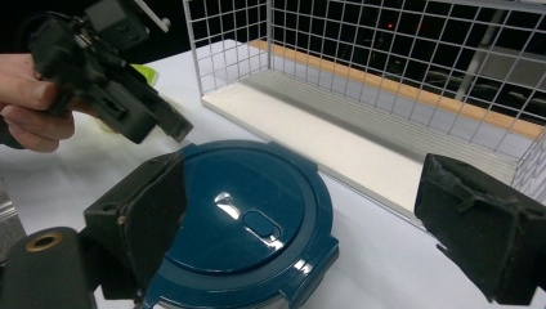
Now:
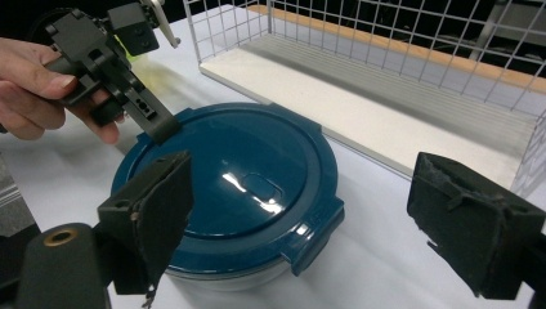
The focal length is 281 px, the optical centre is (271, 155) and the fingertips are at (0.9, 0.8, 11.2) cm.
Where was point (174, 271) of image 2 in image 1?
[170, 304]
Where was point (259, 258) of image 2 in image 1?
[258, 296]
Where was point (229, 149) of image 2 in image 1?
[231, 186]
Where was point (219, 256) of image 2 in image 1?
[217, 293]
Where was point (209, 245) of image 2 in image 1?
[207, 280]
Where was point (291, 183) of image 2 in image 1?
[289, 220]
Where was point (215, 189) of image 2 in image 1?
[216, 224]
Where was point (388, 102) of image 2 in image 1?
[380, 140]
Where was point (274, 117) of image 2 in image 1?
[274, 155]
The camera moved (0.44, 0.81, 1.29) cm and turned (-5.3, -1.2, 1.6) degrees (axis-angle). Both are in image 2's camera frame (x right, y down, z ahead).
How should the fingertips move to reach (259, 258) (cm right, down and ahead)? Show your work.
Match in image 1: (258, 296)
Lens distortion: small
With the camera's turn undone = (258, 296) rotated by (5.3, 1.2, -1.6) degrees = (268, 265)
Shift in x = 268 − 259 = 9 px, too small to triangulate
Estimated depth ≈ 14.2 cm
Right of the camera = (x − centre x) × depth / focal length = (259 − 271) × 14.2 / 281 = -0.6 cm
Down from the camera = (y − centre y) × depth / focal length = (258 − 155) × 14.2 / 281 = 5.2 cm
Offset = (right, down, depth) − fingertips = (-0.6, 5.2, 14.2) − (0.9, 0.8, 11.2) = (-1.5, 4.4, 3.0) cm
Between the fingers? no
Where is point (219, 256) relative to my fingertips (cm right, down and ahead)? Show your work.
Match in image 1: (217, 293)
Lens distortion: small
With the camera's turn undone = (217, 293) rotated by (5.3, 1.2, -1.6) degrees = (228, 263)
Shift in x = 228 − 219 = 9 px, too small to triangulate
Estimated depth ≈ 14.4 cm
Right of the camera = (x − centre x) × depth / focal length = (219 − 271) × 14.4 / 281 = -2.7 cm
Down from the camera = (y − centre y) × depth / focal length = (256 − 155) × 14.4 / 281 = 5.2 cm
Offset = (right, down, depth) − fingertips = (-2.7, 5.2, 14.4) − (0.9, 0.8, 11.2) = (-3.6, 4.4, 3.2) cm
Between the fingers? no
